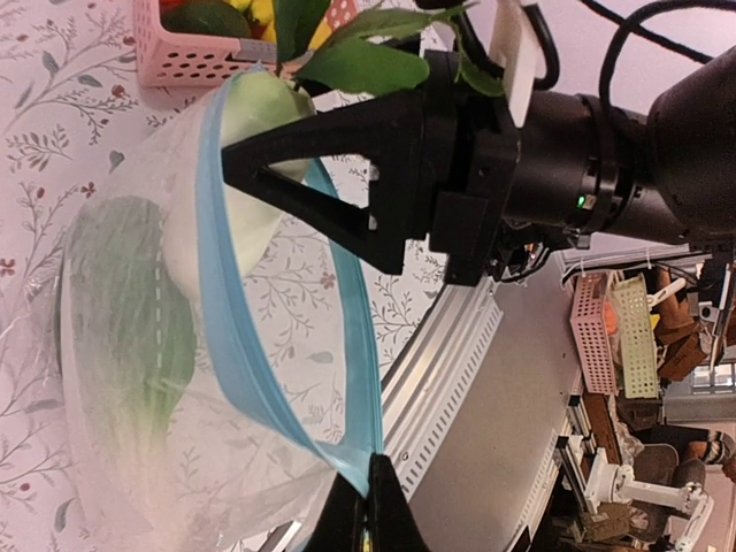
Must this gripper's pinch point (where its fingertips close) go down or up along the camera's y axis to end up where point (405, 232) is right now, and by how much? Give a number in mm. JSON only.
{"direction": "up", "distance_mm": 64}

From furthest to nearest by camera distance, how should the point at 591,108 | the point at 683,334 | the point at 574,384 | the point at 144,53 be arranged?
the point at 683,334 → the point at 574,384 → the point at 144,53 → the point at 591,108

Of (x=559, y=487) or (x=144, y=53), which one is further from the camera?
(x=559, y=487)

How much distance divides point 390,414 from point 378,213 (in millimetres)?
329

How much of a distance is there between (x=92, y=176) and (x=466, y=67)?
26.3 cm

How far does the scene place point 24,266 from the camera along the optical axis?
0.20m

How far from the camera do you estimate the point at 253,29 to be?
0.30m

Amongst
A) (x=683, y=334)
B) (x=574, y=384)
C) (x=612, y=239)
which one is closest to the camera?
(x=612, y=239)

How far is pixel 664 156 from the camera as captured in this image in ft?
0.32

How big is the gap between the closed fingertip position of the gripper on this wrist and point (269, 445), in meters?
0.23

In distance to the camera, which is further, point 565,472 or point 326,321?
point 565,472

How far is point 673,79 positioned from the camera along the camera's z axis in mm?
479

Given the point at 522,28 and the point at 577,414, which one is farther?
the point at 577,414

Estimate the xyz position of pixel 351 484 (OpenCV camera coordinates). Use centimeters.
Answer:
(-0.3, 4.6, 7.6)

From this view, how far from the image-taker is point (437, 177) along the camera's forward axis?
0.11 metres

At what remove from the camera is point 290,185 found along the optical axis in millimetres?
145

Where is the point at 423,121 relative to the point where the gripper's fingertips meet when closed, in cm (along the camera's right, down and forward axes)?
(1.6, -9.3, 0.9)

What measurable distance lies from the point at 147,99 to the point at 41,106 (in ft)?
0.29

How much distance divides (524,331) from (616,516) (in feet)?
3.49

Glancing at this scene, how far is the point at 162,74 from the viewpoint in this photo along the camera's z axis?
0.840 feet

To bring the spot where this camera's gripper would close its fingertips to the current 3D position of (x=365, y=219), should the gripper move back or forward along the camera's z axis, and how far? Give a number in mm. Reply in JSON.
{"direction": "forward", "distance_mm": 52}

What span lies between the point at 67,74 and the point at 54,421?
26.0cm

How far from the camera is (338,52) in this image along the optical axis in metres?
0.13

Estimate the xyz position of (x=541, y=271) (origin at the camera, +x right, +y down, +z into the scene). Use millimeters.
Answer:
(346, 2, 717)

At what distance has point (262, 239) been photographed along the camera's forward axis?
0.552 feet

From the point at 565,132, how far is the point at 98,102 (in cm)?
31.5

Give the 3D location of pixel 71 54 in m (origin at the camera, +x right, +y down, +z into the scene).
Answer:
(-0.236, -0.174, 0.222)
